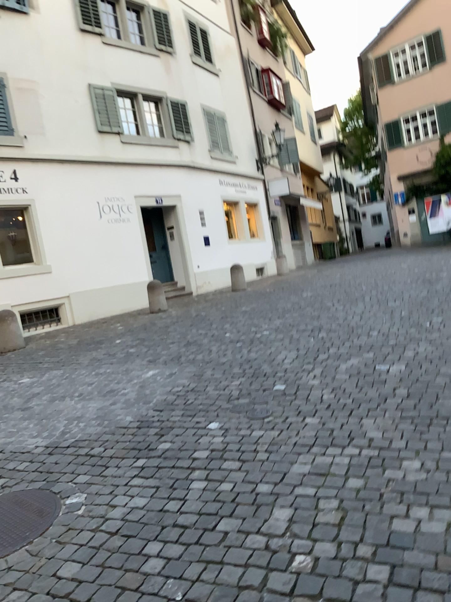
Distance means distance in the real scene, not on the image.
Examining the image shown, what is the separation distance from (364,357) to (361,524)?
7.12ft

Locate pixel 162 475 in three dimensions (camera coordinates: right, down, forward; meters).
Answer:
(-0.37, 1.07, 2.99)

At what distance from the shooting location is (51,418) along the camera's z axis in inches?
170

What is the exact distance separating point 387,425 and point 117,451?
1794mm

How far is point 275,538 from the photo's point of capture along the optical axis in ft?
7.29

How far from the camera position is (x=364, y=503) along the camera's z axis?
2369 millimetres

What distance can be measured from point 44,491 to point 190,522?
43.8 inches

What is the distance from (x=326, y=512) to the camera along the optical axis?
2.34m

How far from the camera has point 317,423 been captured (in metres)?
3.33

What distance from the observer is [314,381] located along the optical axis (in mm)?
4004

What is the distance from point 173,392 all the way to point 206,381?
329 mm

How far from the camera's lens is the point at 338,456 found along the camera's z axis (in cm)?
284

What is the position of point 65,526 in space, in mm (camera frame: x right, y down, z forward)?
(-826, 1209, 2623)

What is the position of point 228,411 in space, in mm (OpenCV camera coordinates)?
(26, 885, 3811)

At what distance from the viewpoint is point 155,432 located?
3658 mm

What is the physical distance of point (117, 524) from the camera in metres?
2.56
